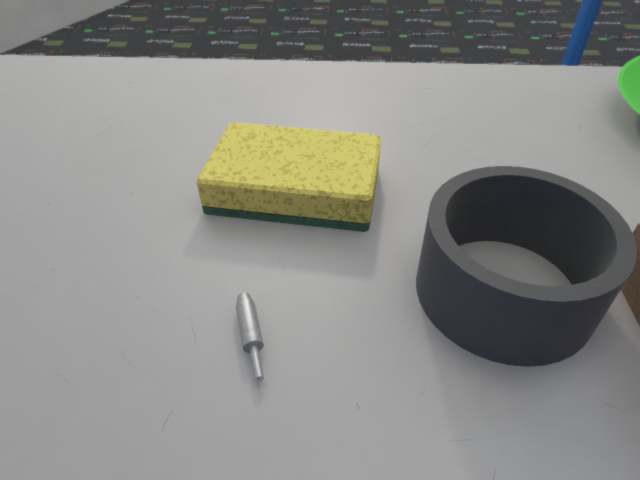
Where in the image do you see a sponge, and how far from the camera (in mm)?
(292, 176), 296 mm

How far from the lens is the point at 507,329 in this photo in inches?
8.60

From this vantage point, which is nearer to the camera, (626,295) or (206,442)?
(206,442)

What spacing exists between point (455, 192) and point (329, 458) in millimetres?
138

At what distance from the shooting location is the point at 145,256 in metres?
0.288

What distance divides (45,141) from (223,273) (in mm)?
202

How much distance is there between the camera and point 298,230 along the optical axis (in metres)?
0.303

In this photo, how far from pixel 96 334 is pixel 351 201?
5.92 inches

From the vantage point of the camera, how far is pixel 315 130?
332 millimetres

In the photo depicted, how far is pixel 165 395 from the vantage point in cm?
22.6

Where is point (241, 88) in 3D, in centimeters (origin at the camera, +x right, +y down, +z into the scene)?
(-6.7, -13.0, 43.2)

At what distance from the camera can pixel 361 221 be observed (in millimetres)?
294

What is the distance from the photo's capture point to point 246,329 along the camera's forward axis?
9.42 inches

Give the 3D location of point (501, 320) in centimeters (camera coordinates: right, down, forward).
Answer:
(7.8, 3.5, 21.6)

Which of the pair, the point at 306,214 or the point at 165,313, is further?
the point at 306,214

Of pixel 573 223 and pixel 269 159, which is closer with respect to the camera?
pixel 573 223

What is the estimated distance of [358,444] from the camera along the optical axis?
0.209 meters

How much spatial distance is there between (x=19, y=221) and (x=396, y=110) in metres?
0.279
